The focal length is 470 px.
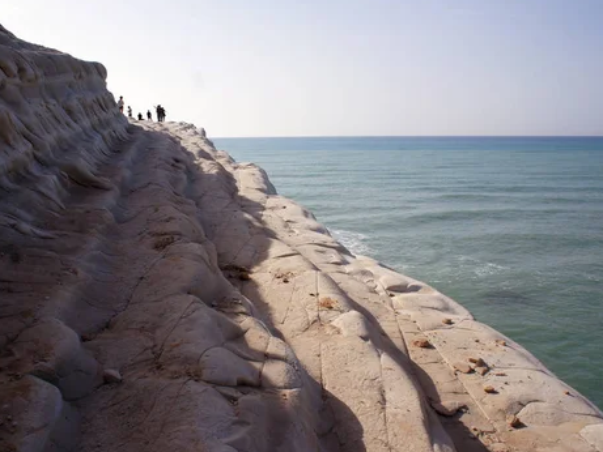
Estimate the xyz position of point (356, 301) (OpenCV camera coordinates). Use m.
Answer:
(0.82, 1.14, 7.19)

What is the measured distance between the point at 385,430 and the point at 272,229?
5.92 meters

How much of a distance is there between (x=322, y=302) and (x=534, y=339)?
6.43 m

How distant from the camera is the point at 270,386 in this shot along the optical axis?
157 inches

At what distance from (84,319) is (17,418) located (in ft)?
4.96

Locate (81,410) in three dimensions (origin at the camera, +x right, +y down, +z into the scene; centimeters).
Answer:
(-154, 130, 321)

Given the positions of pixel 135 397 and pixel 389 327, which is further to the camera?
pixel 389 327

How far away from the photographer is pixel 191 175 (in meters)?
12.2

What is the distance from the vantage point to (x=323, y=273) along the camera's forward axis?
710 centimetres

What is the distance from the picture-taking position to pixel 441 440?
14.3 feet

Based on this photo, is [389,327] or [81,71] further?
[81,71]

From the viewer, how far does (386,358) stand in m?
5.27

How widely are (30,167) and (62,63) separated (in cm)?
454

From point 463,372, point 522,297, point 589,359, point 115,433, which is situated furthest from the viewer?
point 522,297

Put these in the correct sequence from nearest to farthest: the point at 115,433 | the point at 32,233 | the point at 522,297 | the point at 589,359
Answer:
1. the point at 115,433
2. the point at 32,233
3. the point at 589,359
4. the point at 522,297

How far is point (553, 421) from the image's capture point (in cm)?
519

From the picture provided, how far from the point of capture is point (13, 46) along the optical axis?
7871 millimetres

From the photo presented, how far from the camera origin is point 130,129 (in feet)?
49.9

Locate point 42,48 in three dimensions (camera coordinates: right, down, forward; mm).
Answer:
(-6116, -4187, 10662)

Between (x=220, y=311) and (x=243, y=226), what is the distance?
4.20 meters

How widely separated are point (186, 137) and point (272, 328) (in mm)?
16533

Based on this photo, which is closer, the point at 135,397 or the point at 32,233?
the point at 135,397

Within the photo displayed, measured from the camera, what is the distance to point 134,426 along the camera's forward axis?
10.3 ft
